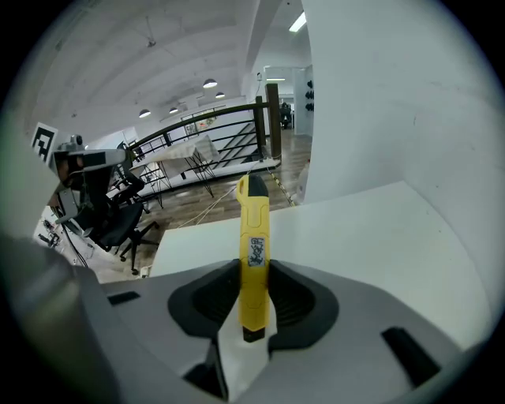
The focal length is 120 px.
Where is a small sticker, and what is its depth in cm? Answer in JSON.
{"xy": [256, 243], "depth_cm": 10.1}
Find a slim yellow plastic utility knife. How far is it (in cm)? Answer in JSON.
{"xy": [251, 189], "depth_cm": 11.4}
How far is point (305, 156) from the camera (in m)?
2.342
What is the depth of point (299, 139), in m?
3.522
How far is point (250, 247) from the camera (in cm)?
10.0
